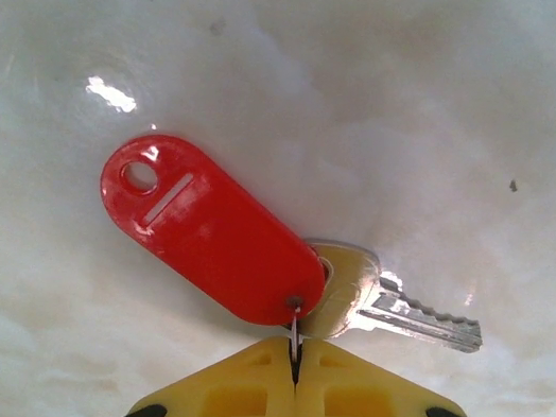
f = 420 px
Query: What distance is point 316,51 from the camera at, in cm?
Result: ~6.5 centimeters
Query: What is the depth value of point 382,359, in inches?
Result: ~4.0 inches
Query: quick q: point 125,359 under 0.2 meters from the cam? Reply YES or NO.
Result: YES
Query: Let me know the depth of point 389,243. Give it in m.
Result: ~0.084 meters
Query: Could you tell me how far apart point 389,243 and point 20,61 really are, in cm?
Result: ~7.2 centimeters
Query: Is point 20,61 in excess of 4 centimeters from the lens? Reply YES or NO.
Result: YES
